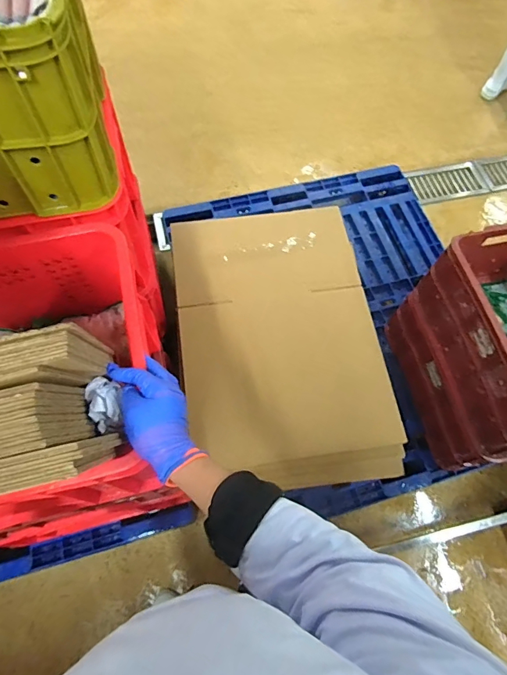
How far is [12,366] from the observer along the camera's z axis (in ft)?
1.216

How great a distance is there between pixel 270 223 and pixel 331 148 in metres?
1.092

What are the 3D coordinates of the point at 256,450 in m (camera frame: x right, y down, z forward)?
(0.007, 0.245, 0.893)

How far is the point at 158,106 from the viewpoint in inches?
76.69

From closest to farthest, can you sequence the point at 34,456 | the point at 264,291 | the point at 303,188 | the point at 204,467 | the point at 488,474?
the point at 34,456 → the point at 204,467 → the point at 264,291 → the point at 488,474 → the point at 303,188

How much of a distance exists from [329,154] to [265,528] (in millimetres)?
1939

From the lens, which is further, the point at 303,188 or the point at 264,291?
the point at 303,188

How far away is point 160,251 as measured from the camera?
5.426ft

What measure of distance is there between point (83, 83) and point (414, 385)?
3.727 feet

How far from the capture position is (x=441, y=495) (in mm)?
1363

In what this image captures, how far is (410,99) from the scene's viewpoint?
212.0 centimetres

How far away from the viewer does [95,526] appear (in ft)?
3.613

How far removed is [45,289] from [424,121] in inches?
82.45

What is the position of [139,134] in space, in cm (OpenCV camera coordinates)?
(-51.9, -92.3, 187.7)

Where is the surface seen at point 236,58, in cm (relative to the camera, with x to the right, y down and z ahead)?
(-8.9, -144.2, 213.6)

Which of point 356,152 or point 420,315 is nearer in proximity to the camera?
point 420,315

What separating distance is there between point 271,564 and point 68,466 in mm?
198

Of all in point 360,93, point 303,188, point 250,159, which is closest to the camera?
point 303,188

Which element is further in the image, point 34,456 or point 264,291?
point 264,291

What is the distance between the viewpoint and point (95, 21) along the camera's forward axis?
6.764 ft

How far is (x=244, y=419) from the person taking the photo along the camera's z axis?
921 millimetres

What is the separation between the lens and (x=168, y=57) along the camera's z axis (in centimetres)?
208.1

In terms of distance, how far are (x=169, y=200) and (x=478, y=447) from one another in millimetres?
1487
